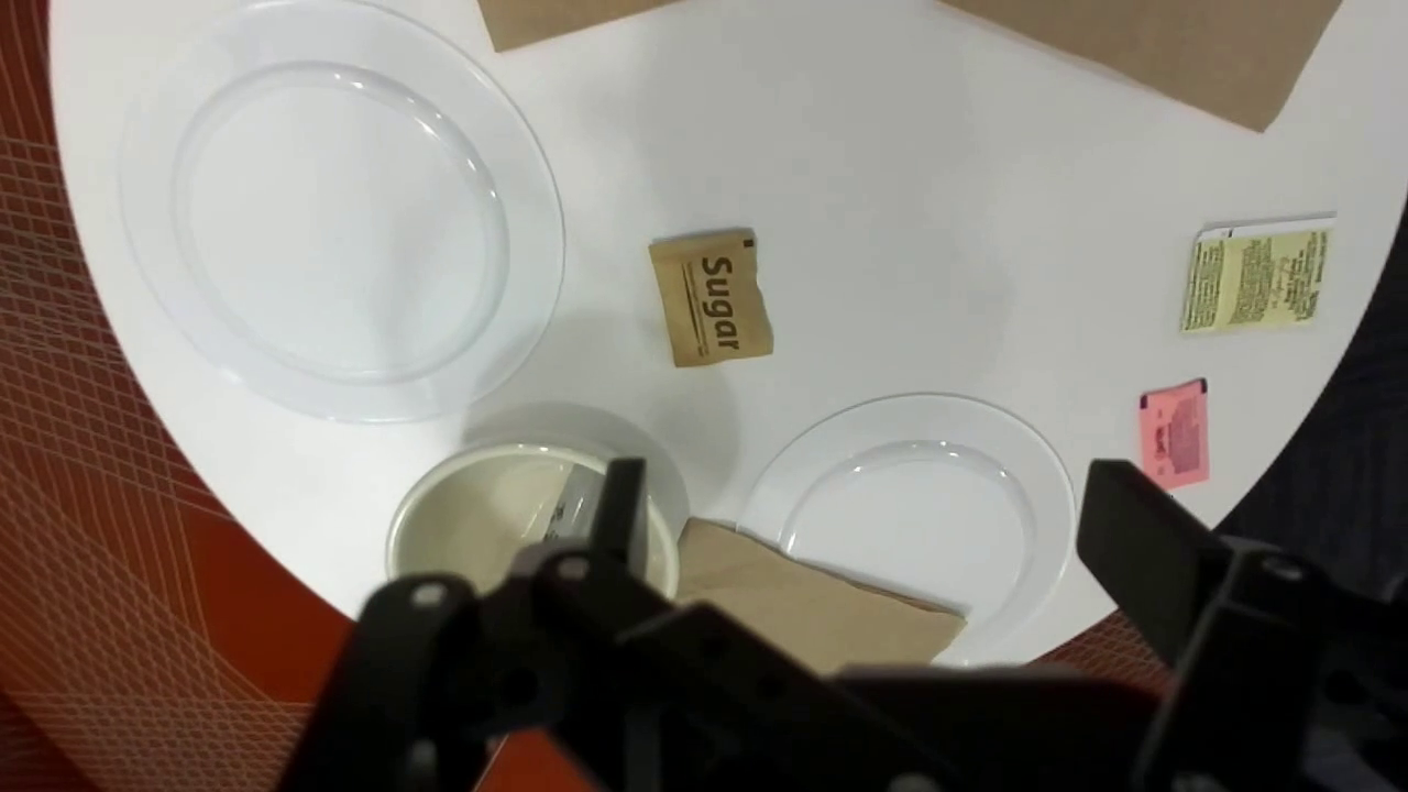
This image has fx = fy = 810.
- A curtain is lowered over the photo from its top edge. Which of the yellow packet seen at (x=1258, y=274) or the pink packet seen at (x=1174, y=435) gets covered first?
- the yellow packet
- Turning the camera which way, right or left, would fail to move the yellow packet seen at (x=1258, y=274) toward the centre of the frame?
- left
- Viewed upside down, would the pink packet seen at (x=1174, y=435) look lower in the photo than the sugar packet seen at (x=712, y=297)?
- no
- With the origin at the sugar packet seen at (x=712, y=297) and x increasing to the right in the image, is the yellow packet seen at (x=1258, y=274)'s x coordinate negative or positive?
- positive
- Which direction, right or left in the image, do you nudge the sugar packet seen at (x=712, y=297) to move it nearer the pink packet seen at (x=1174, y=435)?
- right
